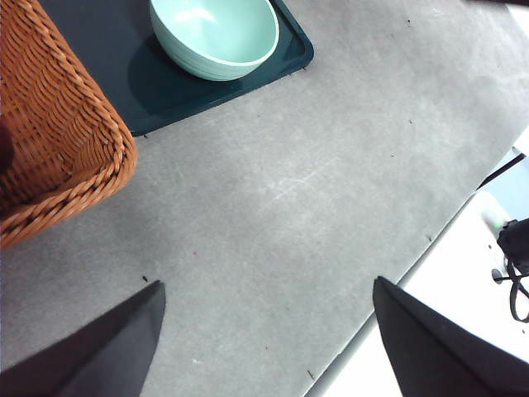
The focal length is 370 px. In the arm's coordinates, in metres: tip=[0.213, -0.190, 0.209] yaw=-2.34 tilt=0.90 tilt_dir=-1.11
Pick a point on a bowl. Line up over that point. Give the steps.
Bowl: at (219, 39)
Spot straight below the gripper: (171, 347)
Gap right in the image ≈ 0.010 m
Gap up in the image ≈ 0.300 m
Image right, in the arm's axes = (cos(yaw), sin(yaw)) = (cos(-2.34), sin(-2.34)) = (-0.696, -0.718)
Image up, in the arm's axes = (-sin(yaw), cos(yaw)) = (0.718, -0.696)
Move = gap right × image right + gap up × image up = 0.010 × (-0.696, -0.718) + 0.300 × (0.718, -0.696) = (0.208, -0.216) m
Goal = tip + move = (0.213, -0.190) + (0.208, -0.216) = (0.421, -0.406) m
Distance to move = √(0.208² + (-0.216)²) = 0.300 m
Lined up already (within 0.02 m)? 0.300 ≥ 0.02, so no
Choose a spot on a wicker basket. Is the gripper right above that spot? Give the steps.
Wicker basket: at (76, 155)
Spot straight below the gripper: (171, 347)
Gap right in the image ≈ -0.089 m
Gap up in the image ≈ 0.122 m
Image right, in the arm's axes = (cos(yaw), sin(yaw)) = (cos(-2.34), sin(-2.34)) = (-0.696, -0.718)
Image up, in the arm's axes = (-sin(yaw), cos(yaw)) = (0.718, -0.696)
Move = gap right × image right + gap up × image up = -0.089 × (-0.696, -0.718) + 0.122 × (0.718, -0.696) = (0.150, -0.021) m
Goal = tip + move = (0.213, -0.190) + (0.150, -0.021) = (0.363, -0.211) m
Distance to move = √(0.150² + (-0.021)²) = 0.151 m
Lined up (within 0.02 m)? 0.151 ≥ 0.02, so no
